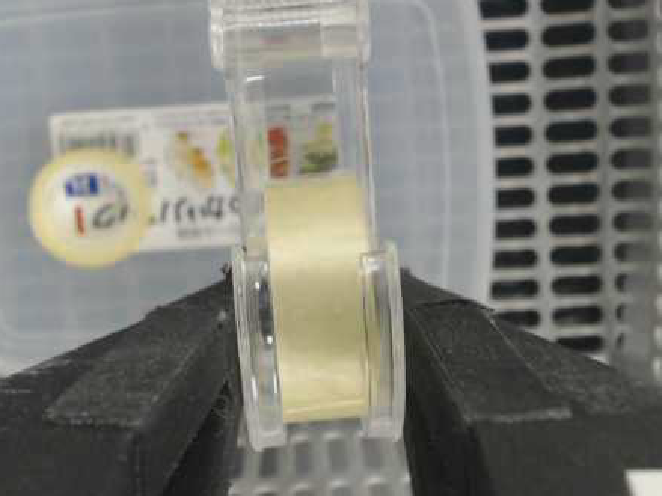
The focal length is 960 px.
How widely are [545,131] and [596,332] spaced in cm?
9.2

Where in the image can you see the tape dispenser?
[312,201]

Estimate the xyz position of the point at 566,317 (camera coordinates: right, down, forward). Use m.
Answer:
(0.106, 0.031, 0.433)

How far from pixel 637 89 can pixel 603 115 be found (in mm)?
18

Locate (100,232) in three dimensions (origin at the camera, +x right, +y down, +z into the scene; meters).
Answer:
(-0.085, -0.006, 0.355)

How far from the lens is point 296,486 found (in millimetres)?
376

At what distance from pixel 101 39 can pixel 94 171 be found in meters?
0.052

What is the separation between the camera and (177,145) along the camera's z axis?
0.358 meters

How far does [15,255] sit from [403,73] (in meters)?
0.165

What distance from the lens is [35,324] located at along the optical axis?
14.80 inches

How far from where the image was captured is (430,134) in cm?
36.9

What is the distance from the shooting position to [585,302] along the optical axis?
0.425m

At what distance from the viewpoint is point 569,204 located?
16.62 inches

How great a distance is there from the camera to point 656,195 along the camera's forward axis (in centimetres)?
40.4

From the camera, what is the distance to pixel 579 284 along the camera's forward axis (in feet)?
1.413
